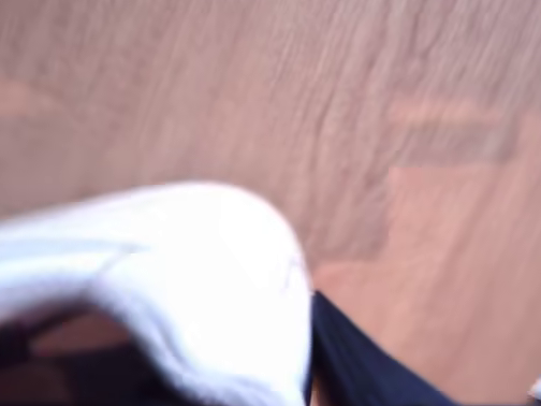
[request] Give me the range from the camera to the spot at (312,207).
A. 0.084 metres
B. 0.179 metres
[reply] B
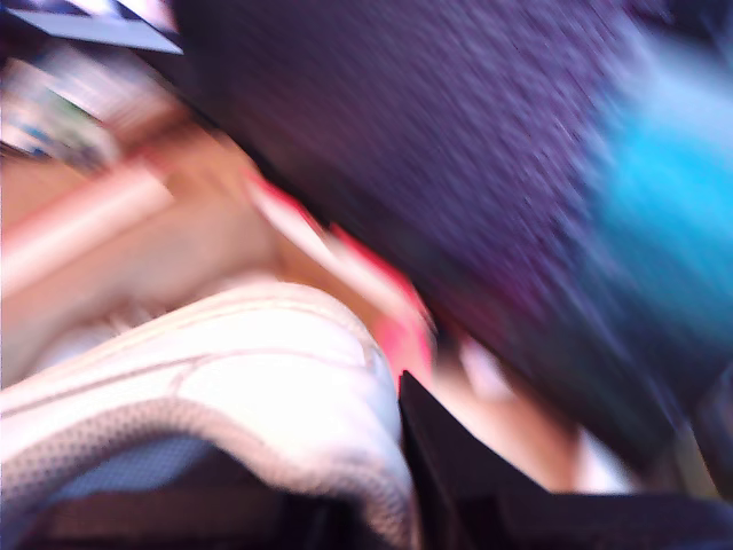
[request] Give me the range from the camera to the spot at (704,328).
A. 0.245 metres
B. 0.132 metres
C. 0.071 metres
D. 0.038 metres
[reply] A
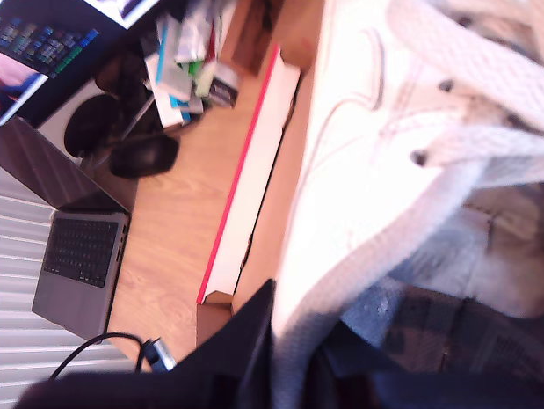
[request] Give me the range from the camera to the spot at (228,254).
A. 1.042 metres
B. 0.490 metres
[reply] B
